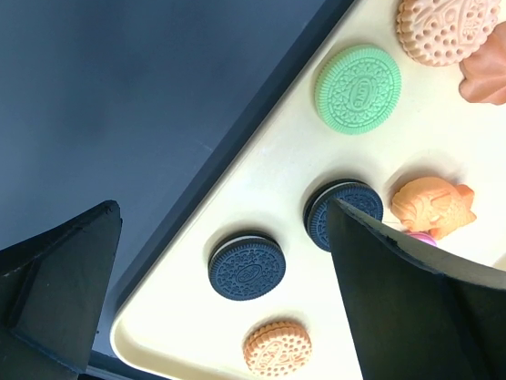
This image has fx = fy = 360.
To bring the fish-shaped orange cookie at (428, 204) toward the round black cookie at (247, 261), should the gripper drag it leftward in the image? yes
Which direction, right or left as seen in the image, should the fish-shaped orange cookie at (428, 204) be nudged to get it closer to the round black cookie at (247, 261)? left
